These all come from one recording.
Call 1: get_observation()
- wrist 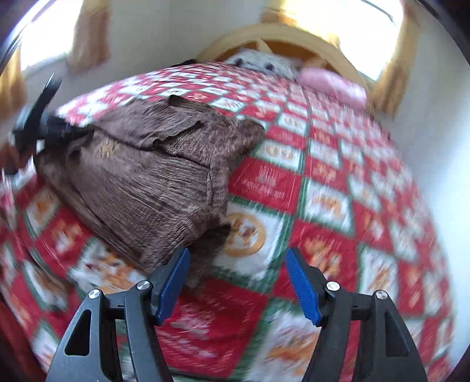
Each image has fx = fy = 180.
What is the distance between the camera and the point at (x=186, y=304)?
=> 129 millimetres
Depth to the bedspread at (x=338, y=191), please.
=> 263 millimetres
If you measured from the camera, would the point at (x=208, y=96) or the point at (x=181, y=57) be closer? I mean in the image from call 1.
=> the point at (x=208, y=96)
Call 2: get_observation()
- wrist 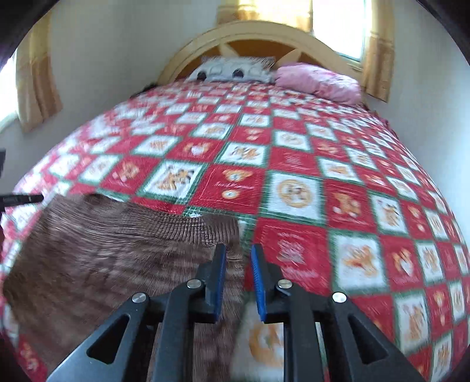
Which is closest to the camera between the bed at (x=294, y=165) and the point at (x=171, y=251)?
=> the point at (x=171, y=251)
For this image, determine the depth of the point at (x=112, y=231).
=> 184 millimetres
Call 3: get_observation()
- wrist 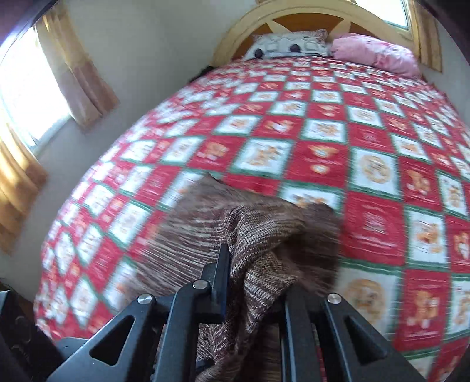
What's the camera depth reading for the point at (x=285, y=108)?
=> 382 millimetres
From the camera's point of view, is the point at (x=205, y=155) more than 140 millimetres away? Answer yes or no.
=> yes
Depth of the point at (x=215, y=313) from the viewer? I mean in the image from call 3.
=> 62 millimetres
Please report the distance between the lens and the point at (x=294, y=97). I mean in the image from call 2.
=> 726 millimetres
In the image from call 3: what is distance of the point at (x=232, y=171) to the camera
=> 291 millimetres
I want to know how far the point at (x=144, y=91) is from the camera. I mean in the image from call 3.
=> 1275 millimetres
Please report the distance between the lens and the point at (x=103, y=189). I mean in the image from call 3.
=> 416 millimetres
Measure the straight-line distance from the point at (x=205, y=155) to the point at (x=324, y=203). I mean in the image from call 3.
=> 230 millimetres
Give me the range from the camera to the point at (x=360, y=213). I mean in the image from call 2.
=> 233 millimetres
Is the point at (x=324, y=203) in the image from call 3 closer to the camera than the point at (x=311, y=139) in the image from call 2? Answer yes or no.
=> yes
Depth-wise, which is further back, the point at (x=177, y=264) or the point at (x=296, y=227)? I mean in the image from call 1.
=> the point at (x=296, y=227)
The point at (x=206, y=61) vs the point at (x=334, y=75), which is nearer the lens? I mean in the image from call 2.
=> the point at (x=334, y=75)
